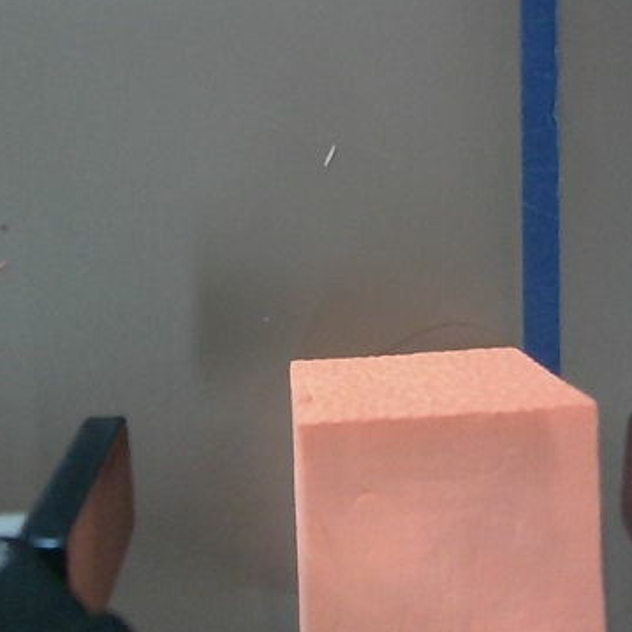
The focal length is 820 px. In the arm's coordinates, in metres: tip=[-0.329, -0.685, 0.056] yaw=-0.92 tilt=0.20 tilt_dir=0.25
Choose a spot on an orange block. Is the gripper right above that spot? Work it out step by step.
Orange block: at (448, 465)
Spot straight below the gripper: (374, 441)
Gap right in the image ≈ 0.013 m
Gap up in the image ≈ -0.004 m
Image right, in the arm's axes = (cos(yaw), sin(yaw)) = (cos(-0.92), sin(-0.92)) = (0.606, -0.796)
Image up, in the arm's axes = (-sin(yaw), cos(yaw)) = (0.796, 0.606)
Move = gap right * image right + gap up * image up = 0.013 * (0.606, -0.796) + (-0.004) * (0.796, 0.606) = (0.005, -0.013) m
New position = tip + move = (-0.329, -0.685) + (0.005, -0.013) = (-0.324, -0.698) m
Length of the move = sqrt(0.005^2 + (-0.013)^2) = 0.014 m
Lined up (within 0.02 m)? 0.014 < 0.02, so yes
